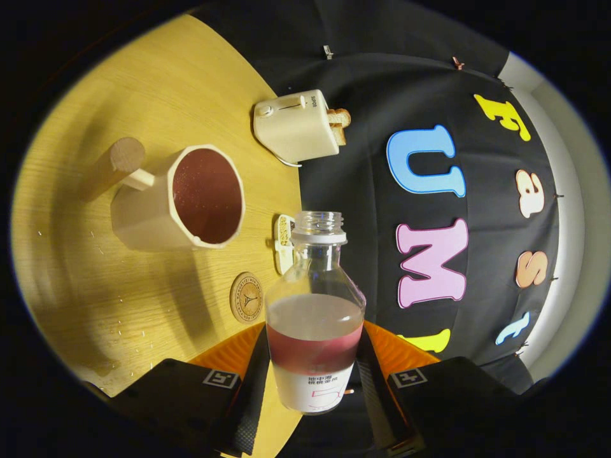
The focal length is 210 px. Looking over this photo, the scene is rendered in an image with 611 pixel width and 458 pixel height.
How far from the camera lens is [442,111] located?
1.993ft

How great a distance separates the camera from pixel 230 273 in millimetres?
273

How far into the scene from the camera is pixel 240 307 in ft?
0.86

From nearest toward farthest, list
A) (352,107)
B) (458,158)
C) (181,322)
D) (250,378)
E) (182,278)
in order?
1. (250,378)
2. (181,322)
3. (182,278)
4. (458,158)
5. (352,107)

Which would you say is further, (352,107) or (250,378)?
(352,107)

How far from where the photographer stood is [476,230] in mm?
595

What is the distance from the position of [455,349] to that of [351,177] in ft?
3.22

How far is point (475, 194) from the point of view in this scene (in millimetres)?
593

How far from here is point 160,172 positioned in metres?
0.09

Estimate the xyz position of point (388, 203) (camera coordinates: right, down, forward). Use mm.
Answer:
(288, -105, 682)

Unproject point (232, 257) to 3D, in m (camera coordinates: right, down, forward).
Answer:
(-0.107, 0.047, 0.289)

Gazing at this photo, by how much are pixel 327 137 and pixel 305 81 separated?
0.67m

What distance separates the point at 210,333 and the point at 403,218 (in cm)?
68.0

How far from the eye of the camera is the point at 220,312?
230mm

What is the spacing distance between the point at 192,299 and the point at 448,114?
1068mm

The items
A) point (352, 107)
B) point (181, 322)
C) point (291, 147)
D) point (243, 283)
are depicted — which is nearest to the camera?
point (181, 322)

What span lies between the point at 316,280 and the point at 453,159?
2.720 feet

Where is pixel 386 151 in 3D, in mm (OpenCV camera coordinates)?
(291, -334, 681)

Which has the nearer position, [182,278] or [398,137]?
[182,278]

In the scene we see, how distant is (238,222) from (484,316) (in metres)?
1.02

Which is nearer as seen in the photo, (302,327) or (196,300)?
(302,327)

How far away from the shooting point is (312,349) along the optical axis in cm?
9.1

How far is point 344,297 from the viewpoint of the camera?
101mm
